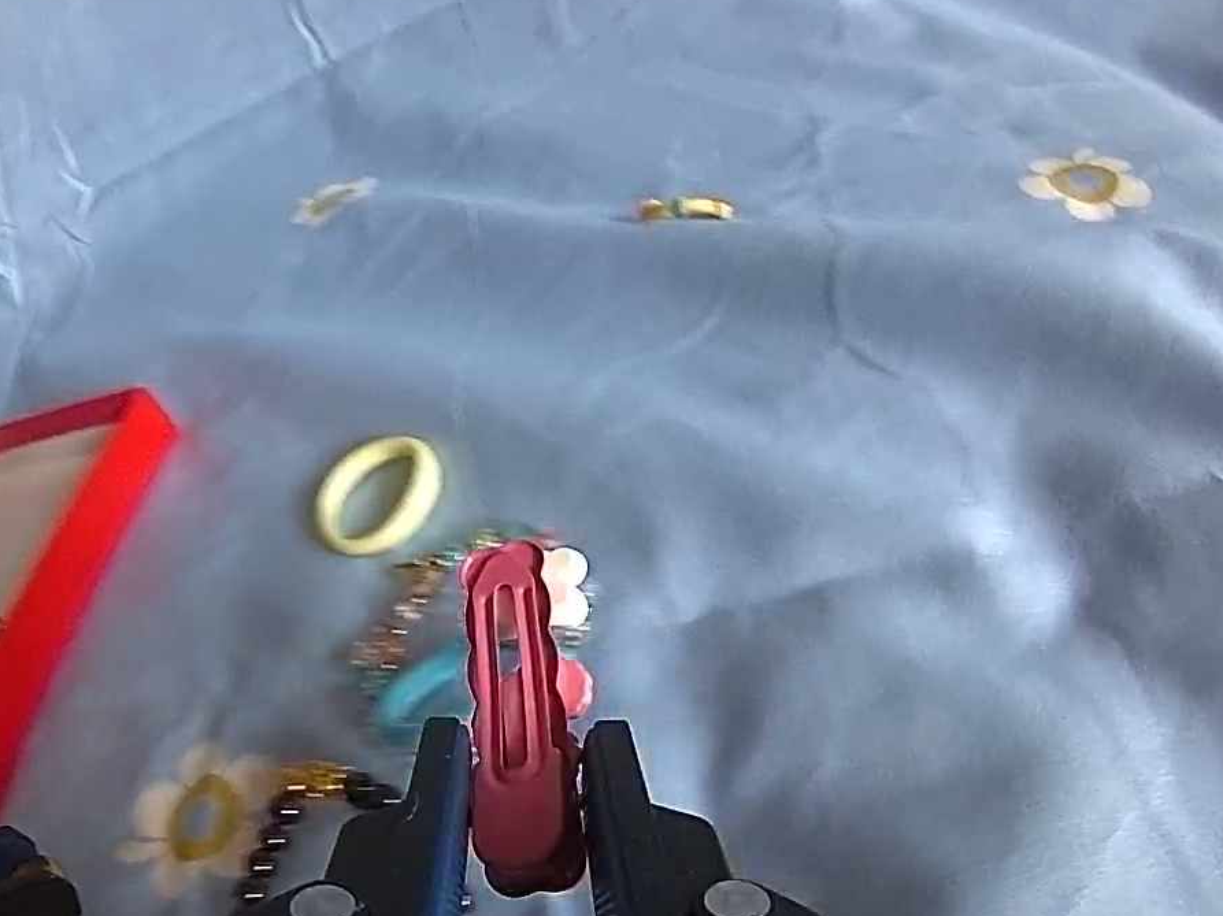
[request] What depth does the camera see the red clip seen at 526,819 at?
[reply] 10.7 centimeters.
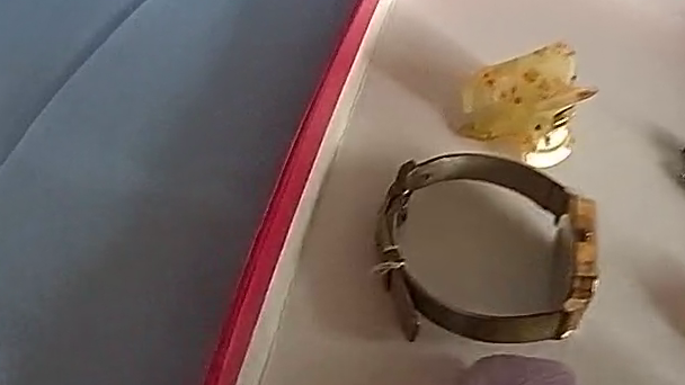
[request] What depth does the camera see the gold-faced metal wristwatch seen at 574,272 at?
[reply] 17.2 centimeters.
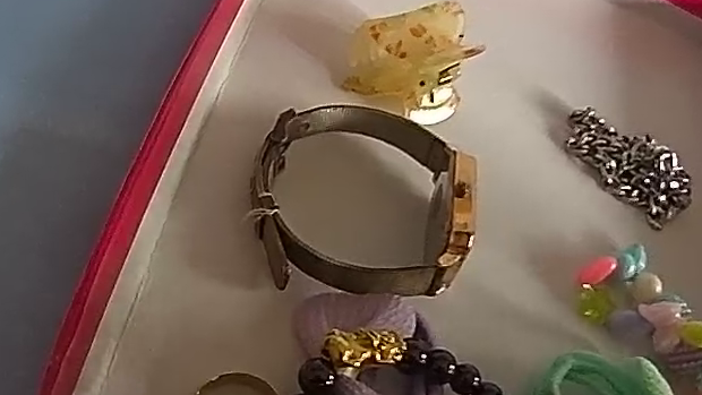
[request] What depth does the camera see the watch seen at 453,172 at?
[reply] 18.0 centimeters.
